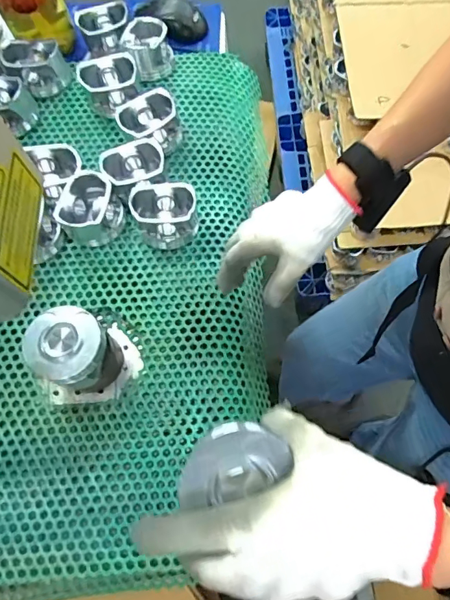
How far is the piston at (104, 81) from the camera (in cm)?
60.6
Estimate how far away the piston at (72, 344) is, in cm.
47.1
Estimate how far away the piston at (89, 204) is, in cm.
53.9
